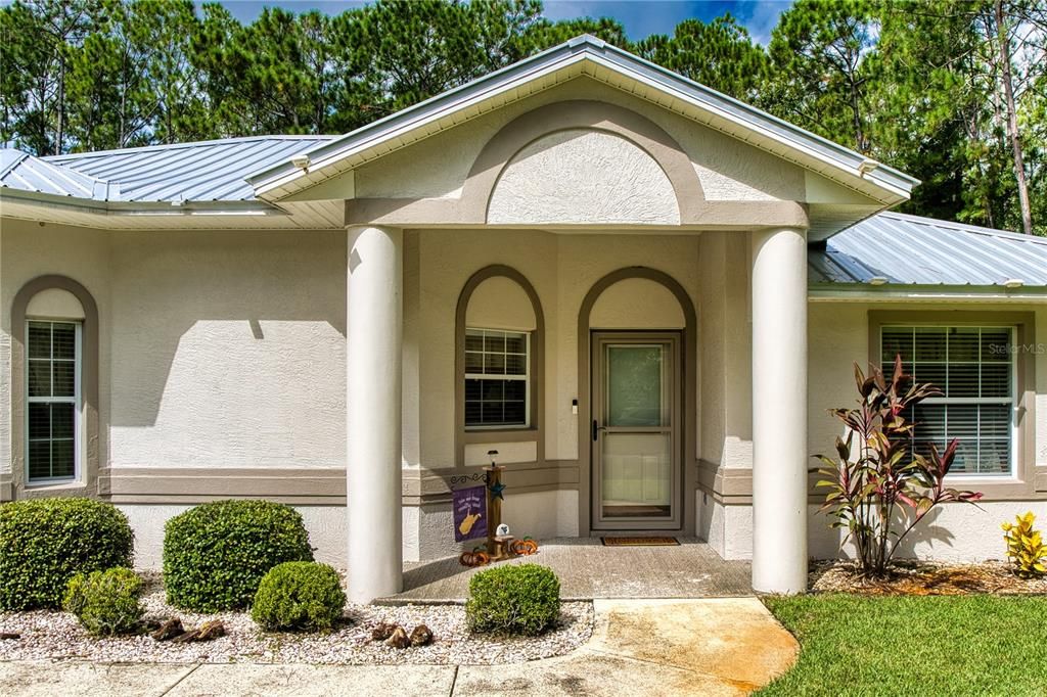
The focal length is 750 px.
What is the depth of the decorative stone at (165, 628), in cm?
615.6
